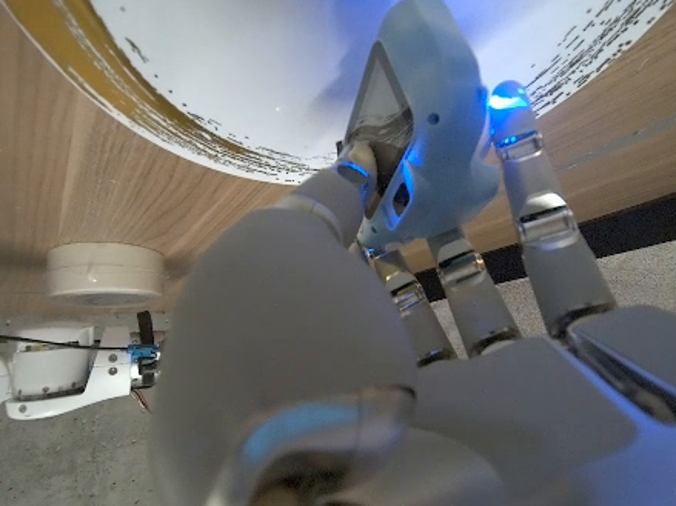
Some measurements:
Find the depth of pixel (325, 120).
Depth: 8.6 inches.
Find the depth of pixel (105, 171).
Depth: 9.9 inches.
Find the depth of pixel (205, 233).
Depth: 15.0 inches.
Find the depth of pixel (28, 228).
Depth: 12.7 inches.
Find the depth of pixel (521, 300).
Depth: 21.0 inches.
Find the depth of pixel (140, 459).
Depth: 28.9 inches.
